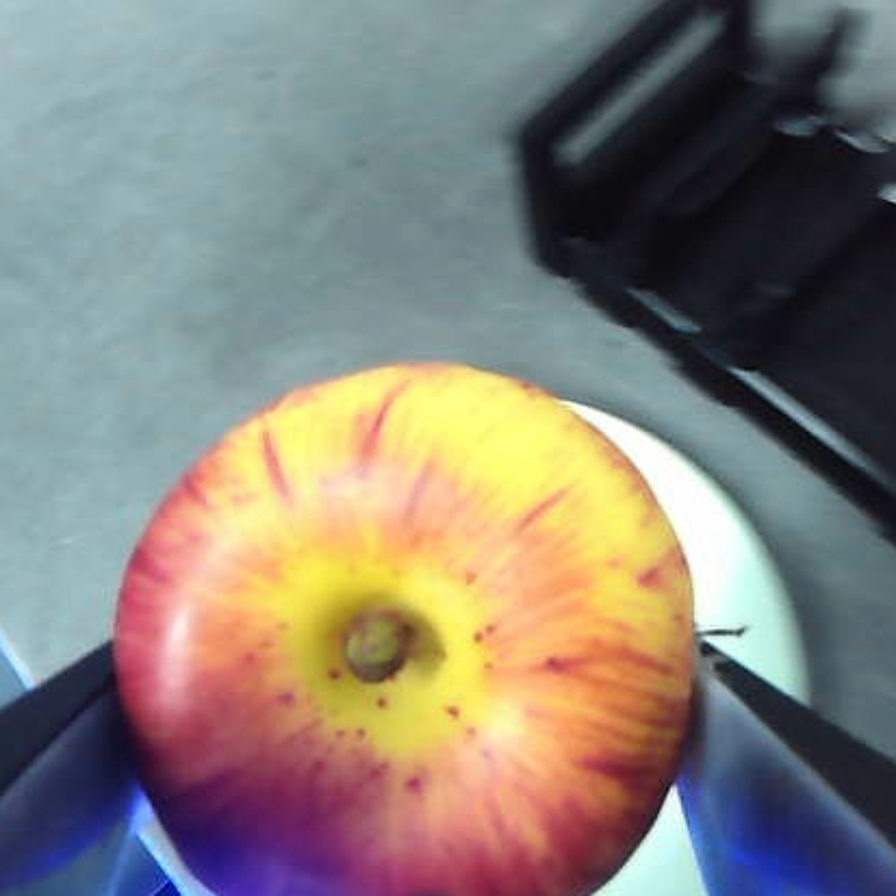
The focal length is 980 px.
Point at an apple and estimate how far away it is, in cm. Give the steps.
Location: (404, 649)
Edges: (117, 680), (690, 629)
Size in the image = √((690 - 117)² + (680 - 629)²) = 575 px
Physical size ≈ 6.9 cm
Distance = focal length · physical size / size in the image = 980 · 6.9 / 575 = 11.8 cm
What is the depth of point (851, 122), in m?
0.40
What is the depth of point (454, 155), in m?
0.43
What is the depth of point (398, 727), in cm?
11.2
